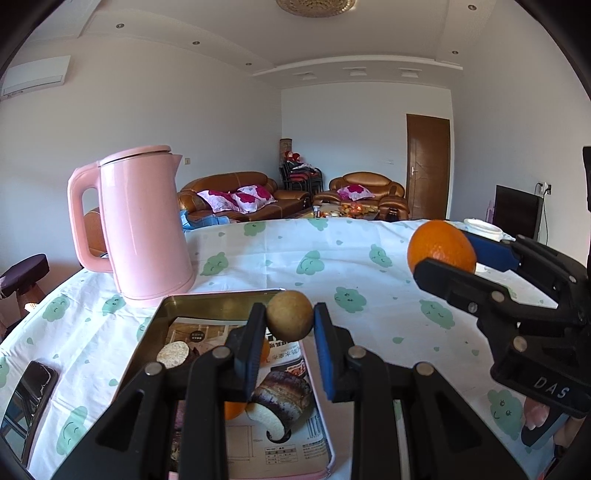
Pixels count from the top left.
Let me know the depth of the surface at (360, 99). The camera is 3.46 m from the surface at (360, 99).
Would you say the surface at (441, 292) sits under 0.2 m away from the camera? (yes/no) yes
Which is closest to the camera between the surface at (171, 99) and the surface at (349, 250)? The surface at (349, 250), by the look of it.
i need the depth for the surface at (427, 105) That's 2.95 m.
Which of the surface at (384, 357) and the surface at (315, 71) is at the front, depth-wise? The surface at (384, 357) is closest.
